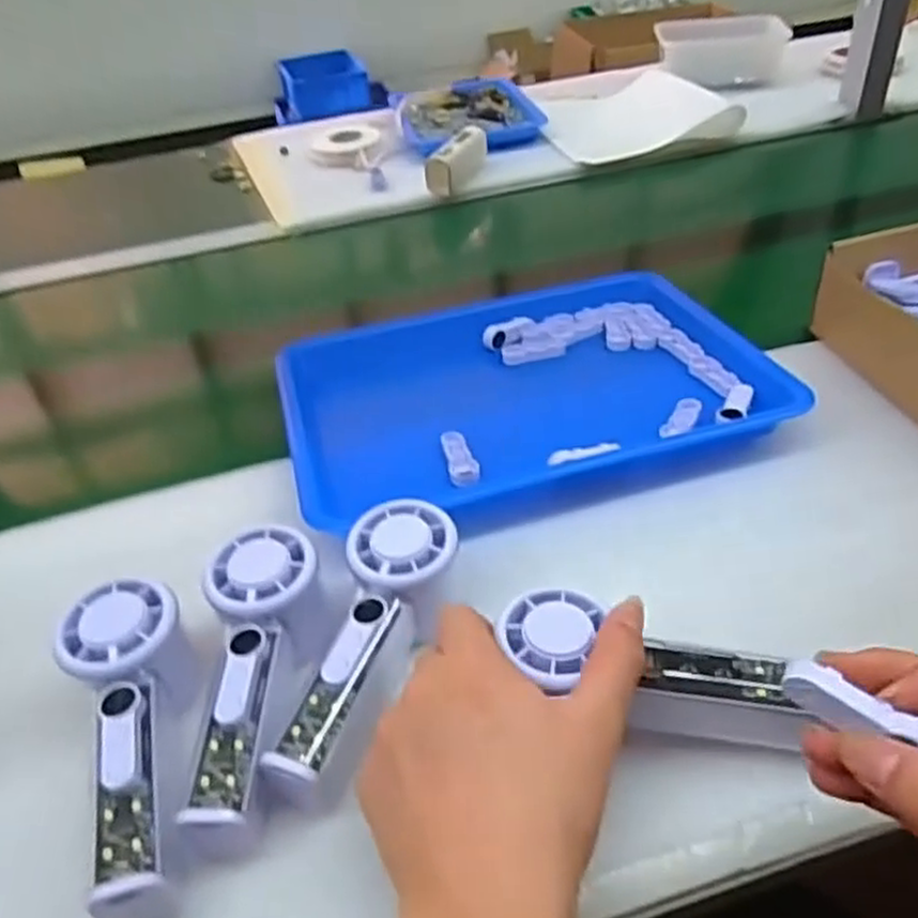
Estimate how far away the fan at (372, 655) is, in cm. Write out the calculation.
Edges: (423, 500), (301, 812)
True span ≈ 16.7 cm
Span in the image = √((423 − 301)² + (812 − 500)²) = 335 px
Focal length ≈ 800 px
Depth = focal length × true span ÷ span in the image = 800 × 16.7 ÷ 335 = 39.9 cm
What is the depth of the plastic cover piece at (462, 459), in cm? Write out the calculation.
Edges: (454, 431), (468, 484)
True span ≈ 3.7 cm
Span in the image = √((468 − 454)² + (484 − 431)²) = 55 px
Depth = focal length × true span ÷ span in the image = 800 × 3.7 ÷ 55 = 53.8 cm
